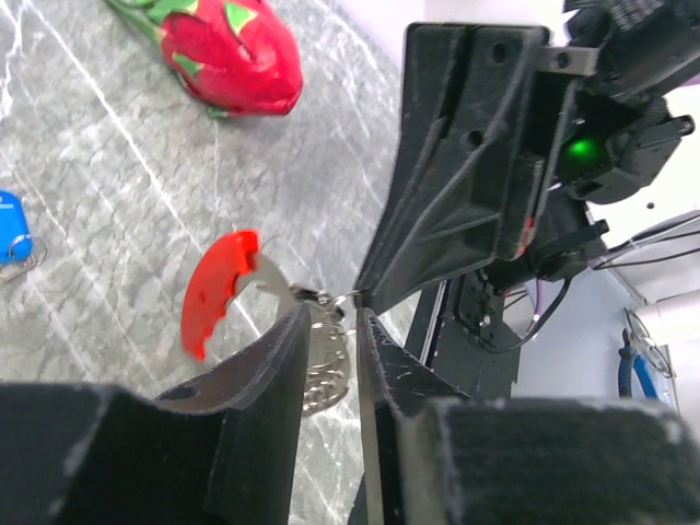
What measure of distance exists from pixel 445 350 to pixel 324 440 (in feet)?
0.572

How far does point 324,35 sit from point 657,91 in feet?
1.383

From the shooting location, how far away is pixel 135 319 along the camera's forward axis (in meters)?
0.274

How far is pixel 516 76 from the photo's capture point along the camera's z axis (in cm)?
16.1

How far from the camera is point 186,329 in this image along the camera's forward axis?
26.8cm

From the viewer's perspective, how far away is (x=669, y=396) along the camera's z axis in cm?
76.0

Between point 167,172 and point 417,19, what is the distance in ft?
1.589

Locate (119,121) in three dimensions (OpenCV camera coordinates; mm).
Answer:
(-175, -109, 324)

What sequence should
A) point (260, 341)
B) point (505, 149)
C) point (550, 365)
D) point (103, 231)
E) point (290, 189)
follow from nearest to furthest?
point (260, 341), point (505, 149), point (103, 231), point (290, 189), point (550, 365)

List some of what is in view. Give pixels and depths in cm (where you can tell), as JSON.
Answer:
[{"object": "blue key", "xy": [12, 230]}, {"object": "red clip", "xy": [217, 287], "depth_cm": 22.1}]

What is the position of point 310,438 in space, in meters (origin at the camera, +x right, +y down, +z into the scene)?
(-0.028, 0.127, 0.314)

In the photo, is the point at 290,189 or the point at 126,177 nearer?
the point at 126,177

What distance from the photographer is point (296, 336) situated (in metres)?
0.117

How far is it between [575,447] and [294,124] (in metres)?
0.448

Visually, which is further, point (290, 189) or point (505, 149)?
point (290, 189)

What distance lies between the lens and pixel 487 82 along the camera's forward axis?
0.544 feet

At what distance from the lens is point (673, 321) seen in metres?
0.747

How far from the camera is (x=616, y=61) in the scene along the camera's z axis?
0.211 meters
